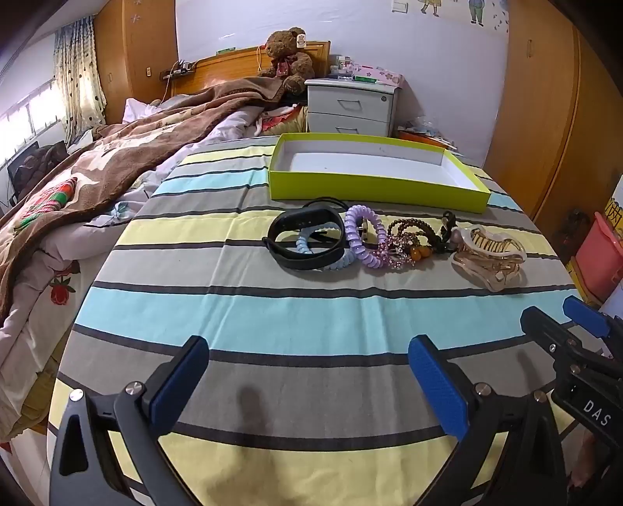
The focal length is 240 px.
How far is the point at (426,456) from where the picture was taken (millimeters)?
Roughly 92 millimeters.
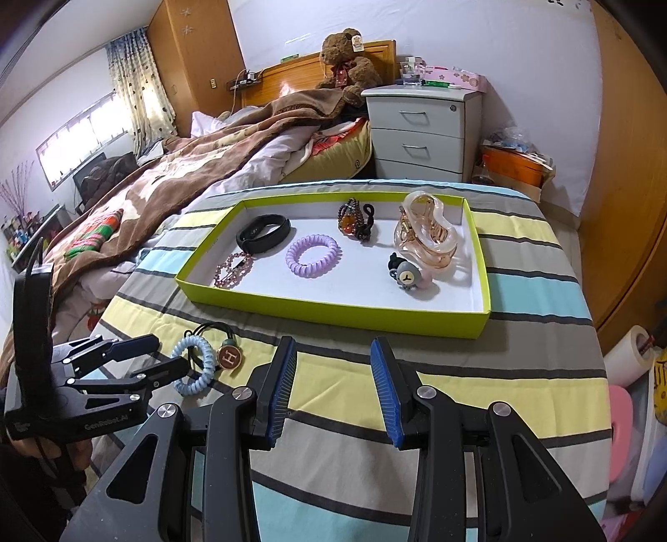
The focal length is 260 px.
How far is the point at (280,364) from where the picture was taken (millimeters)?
Roughly 92 millimeters.
